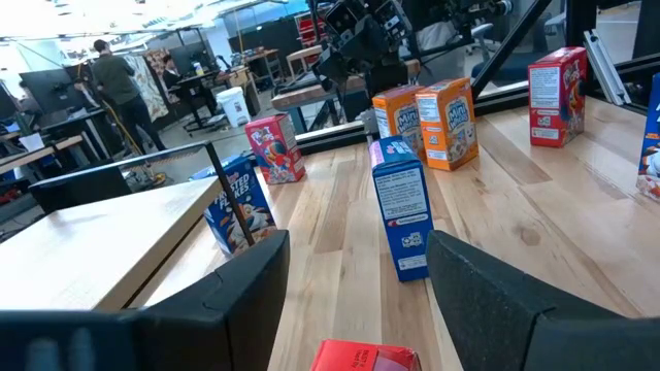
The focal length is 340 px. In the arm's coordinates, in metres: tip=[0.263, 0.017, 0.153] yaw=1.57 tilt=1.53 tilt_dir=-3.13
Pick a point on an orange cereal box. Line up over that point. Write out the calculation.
Orange cereal box: at (446, 106)
Going straight down, the gripper lands at: (390, 338)
Error right in the image ≈ 0.141 m
Error up in the image ≈ 0.384 m
Image right, in the arm's axes = (cos(yaw), sin(yaw)) = (cos(1.57), sin(1.57)) = (0.001, 1.000)
Image up, in the arm's axes = (-sin(yaw), cos(yaw)) = (-1.000, 0.001)
Move = error right * image right + error up * image up = 0.141 * (0.001, 1.000) + 0.384 * (-1.000, 0.001) = (-0.384, 0.141) m
New position = tip + move = (0.263, 0.017) + (-0.384, 0.141) = (-0.121, 0.158) m
Distance to move = sqrt((-0.384)^2 + 0.141^2) = 0.409 m
Lined up already (within 0.02 m)? 0.409 >= 0.02, so no
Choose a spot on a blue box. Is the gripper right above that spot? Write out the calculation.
Blue box: at (397, 171)
Going straight down, the gripper lands at: (390, 338)
Error right in the image ≈ 0.033 m
Error up in the image ≈ 0.165 m
Image right, in the arm's axes = (cos(yaw), sin(yaw)) = (cos(1.57), sin(1.57)) = (0.001, 1.000)
Image up, in the arm's axes = (-sin(yaw), cos(yaw)) = (-1.000, 0.001)
Move = error right * image right + error up * image up = 0.033 * (0.001, 1.000) + 0.165 * (-1.000, 0.001) = (-0.165, 0.033) m
New position = tip + move = (0.263, 0.017) + (-0.165, 0.033) = (0.098, 0.050) m
Distance to move = sqrt((-0.165)^2 + 0.033^2) = 0.168 m
Lined up (within 0.02 m)? 0.168 >= 0.02, so no
